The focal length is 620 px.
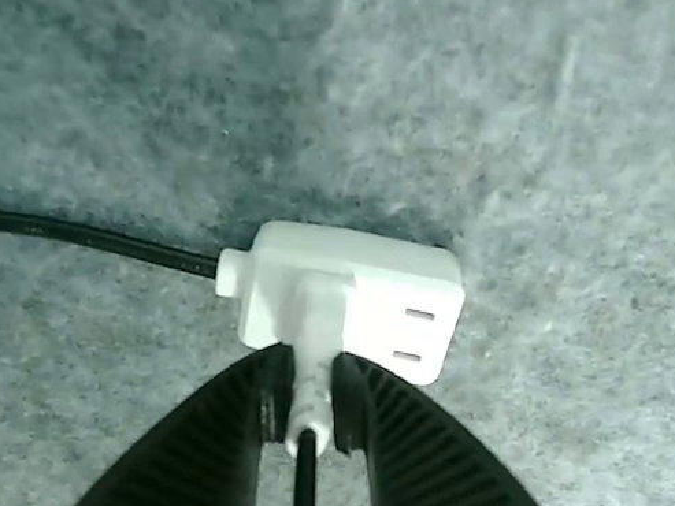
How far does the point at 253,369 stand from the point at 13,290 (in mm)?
101

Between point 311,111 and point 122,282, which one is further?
point 122,282

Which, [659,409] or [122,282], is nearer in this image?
[122,282]

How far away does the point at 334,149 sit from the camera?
0.510 feet

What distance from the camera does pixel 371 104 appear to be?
14.8cm

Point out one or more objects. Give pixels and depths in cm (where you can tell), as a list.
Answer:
- white plug [314,328]: 13.3 cm
- black cord [58,231]
- white socket block [386,293]: 15.9 cm

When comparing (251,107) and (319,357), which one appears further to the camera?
(251,107)

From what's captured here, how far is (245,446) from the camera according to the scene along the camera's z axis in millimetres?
103

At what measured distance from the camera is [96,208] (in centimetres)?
16.9

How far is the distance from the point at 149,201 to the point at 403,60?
0.251 feet

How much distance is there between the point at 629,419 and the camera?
0.20 meters

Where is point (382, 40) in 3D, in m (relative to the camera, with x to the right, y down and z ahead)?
(0.010, -0.048, 0.139)

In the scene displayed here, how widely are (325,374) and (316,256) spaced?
4.2 cm

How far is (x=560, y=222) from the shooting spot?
0.16m

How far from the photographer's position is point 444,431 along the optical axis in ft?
0.33

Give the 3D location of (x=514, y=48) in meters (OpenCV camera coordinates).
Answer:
(0.040, -0.046, 0.138)

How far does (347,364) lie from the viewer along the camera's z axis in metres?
0.12

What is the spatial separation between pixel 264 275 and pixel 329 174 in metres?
0.03
